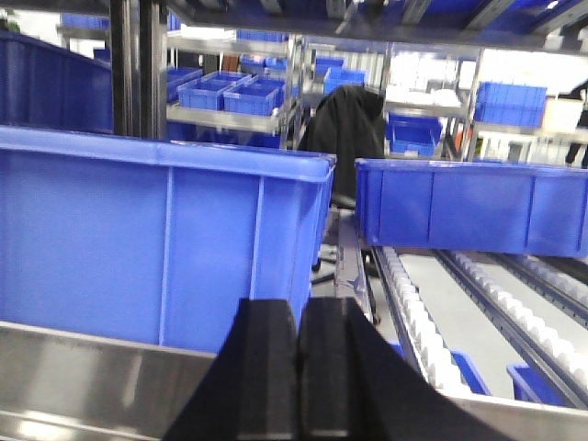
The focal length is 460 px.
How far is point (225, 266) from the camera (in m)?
0.337
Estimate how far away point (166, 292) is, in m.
0.345
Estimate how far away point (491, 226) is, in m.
0.902
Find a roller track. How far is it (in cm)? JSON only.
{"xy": [417, 317], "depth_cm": 53.9}
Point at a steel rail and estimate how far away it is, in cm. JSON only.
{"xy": [83, 386], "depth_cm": 35.5}
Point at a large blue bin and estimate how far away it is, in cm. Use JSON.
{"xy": [157, 239], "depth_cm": 33.6}
